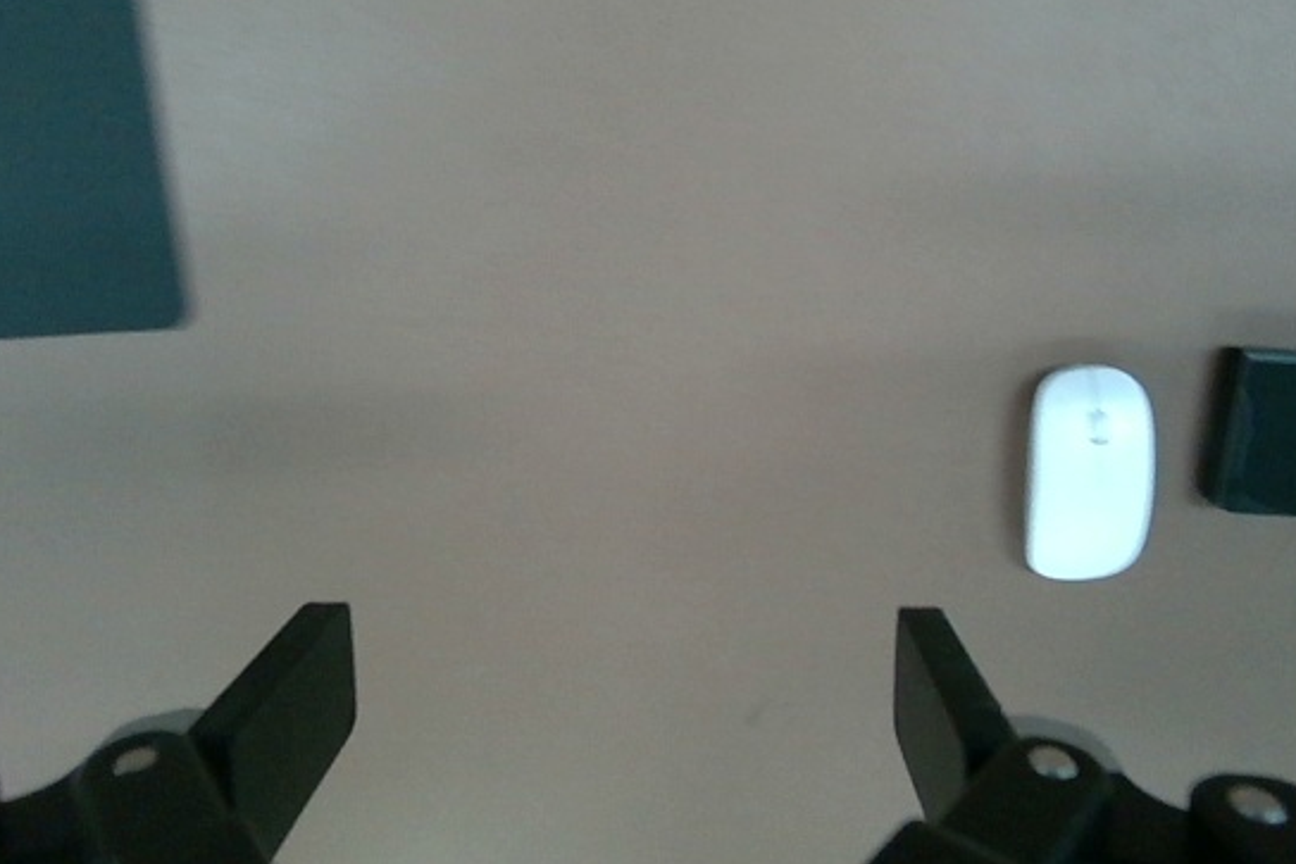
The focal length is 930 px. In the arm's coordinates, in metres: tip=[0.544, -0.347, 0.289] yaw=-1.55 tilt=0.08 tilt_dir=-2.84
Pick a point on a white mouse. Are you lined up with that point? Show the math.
White mouse: at (1089, 429)
Where the gripper would land: (647, 337)
Gap right in the image ≈ 0.213 m
Gap up in the image ≈ -0.047 m
Image right, in the arm's axes = (cos(yaw), sin(yaw)) = (cos(-1.55), sin(-1.55)) = (0.021, -1.000)
Image up, in the arm's axes = (-sin(yaw), cos(yaw)) = (1.000, 0.021)
Move = gap right × image right + gap up × image up = 0.213 × (0.021, -1.000) + (-0.047) × (1.000, 0.021) = (-0.043, -0.214) m
New position = tip + move = (0.544, -0.347) + (-0.043, -0.214) = (0.501, -0.561) m
Distance to move = √((-0.043)² + (-0.214)²) = 0.218 m
Lined up (within 0.02 m)? 0.218 ≥ 0.02, so no
